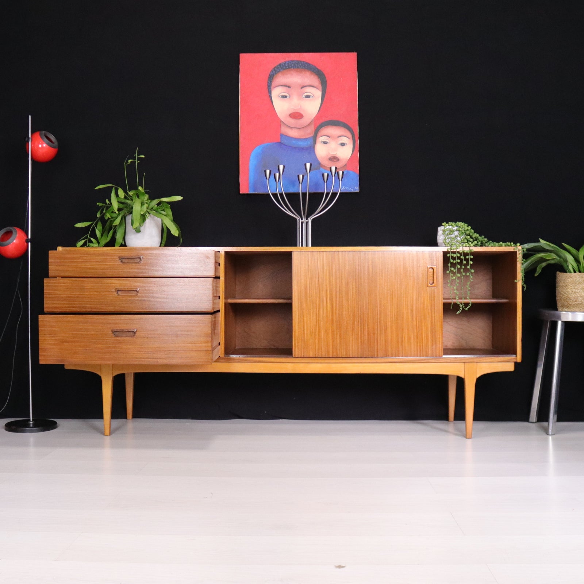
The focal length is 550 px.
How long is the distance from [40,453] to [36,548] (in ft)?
3.08

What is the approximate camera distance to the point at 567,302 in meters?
2.48

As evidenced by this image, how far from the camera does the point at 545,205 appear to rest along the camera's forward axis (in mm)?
2750

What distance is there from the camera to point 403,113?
2.78 m

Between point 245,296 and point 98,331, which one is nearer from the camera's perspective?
point 98,331

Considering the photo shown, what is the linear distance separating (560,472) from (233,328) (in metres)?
1.52

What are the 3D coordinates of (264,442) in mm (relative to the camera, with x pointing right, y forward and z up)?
(-118, 2369, -647)

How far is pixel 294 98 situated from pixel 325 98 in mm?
156

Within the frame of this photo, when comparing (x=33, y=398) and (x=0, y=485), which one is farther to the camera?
(x=33, y=398)

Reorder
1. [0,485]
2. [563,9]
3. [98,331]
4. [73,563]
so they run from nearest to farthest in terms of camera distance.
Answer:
[73,563] → [0,485] → [98,331] → [563,9]

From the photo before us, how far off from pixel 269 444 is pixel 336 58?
1.90 m

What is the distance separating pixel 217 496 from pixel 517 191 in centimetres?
205

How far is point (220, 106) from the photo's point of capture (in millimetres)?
2820

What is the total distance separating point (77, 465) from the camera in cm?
203

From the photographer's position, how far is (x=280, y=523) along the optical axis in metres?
1.50

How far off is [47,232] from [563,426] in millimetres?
2752

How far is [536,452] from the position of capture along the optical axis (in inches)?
86.6

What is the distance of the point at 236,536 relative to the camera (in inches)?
55.8

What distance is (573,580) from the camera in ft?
3.92

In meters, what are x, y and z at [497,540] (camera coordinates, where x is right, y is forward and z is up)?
(0.52, 1.39, -0.62)

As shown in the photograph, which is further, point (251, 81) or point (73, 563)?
point (251, 81)

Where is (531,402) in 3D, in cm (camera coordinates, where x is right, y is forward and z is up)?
(118, 272, -54)

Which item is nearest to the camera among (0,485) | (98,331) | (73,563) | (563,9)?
(73,563)
